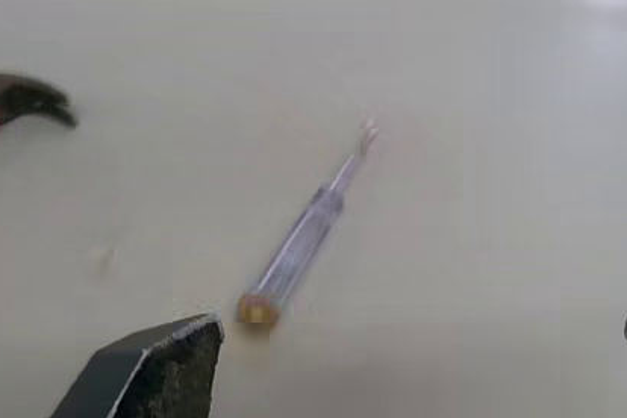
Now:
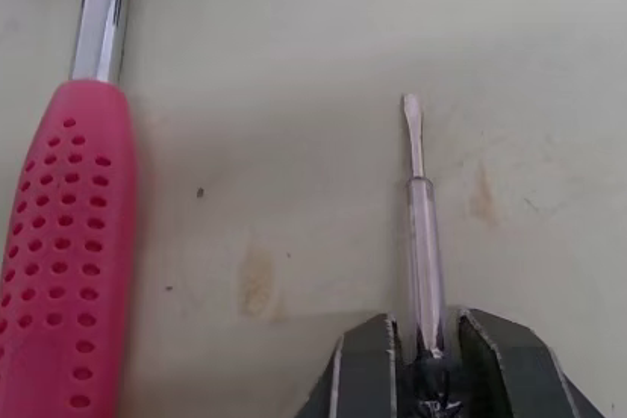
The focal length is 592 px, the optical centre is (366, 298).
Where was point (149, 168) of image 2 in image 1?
out of view
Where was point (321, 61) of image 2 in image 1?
[64, 187]
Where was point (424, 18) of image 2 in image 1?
[132, 176]
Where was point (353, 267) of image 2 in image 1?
[18, 282]
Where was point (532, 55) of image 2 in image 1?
[177, 201]
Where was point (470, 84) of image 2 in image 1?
[135, 209]
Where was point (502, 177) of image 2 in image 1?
[123, 254]
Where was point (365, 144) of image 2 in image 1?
[61, 228]
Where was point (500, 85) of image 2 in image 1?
[151, 212]
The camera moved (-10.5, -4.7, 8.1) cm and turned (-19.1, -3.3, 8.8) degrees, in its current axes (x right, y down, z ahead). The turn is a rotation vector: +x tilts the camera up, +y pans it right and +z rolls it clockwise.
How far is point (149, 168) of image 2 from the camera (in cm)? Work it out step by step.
In image 1: out of view, so can't triangulate
Depth ≈ 12.2 cm
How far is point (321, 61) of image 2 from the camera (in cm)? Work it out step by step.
In image 1: (64, 187)
Lens distortion: small
With the camera's turn undone = (64, 187) rotated by (19.1, 3.3, -8.8) degrees = (44, 21)
Disparity in x = 44 − 321 = -277 px
Pixels from centre = 44 − 366 = -322 px
Depth = (focal length × move right − pixels from centre × move ahead) / disparity = (592 × (-10.5) − (-322) × 8.1) / (-277) = (-6216 − (-2608.2)) / (-277) = -3607.8 / (-277) = 13.0 cm
